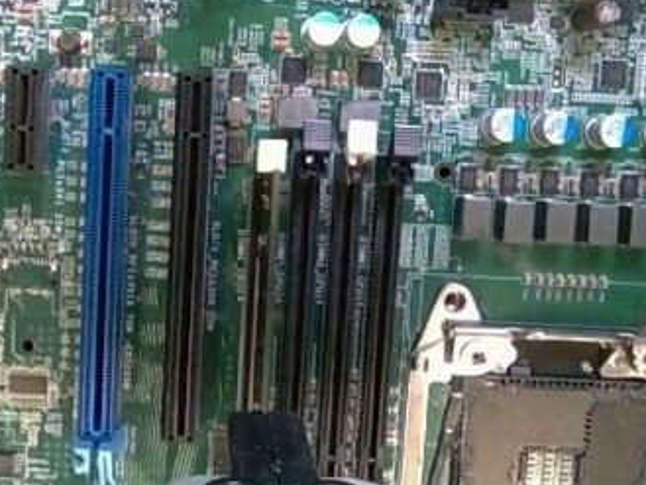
**The spot at pixel (248, 454) or the spot at pixel (487, 319), farther from camera?**
The spot at pixel (487, 319).

**i need the depth for the spot at pixel (73, 175)
[centimetres]**
18.7 centimeters.

**From the camera, how far is the spot at pixel (413, 209) (centimetres)?**
20.0 centimeters.

**Along the viewing direction, how far away is the spot at pixel (538, 315) (centimetres)?**
20.8 centimeters.

**How far is the CPU socket at pixel (548, 448) from where the picture was taken (centimetres)?**
21.1 centimeters.

**Looking at this photo, what's the depth of the spot at pixel (6, 336) (centimetres)?**
18.9 centimeters.

**What's the range from the camera to the spot at pixel (464, 309) (centimetres)?**
20.5 centimeters.

**How far is the spot at pixel (413, 209) located from the CPU socket at pixel (548, 448) (centimetres)?**
7.2 centimeters.

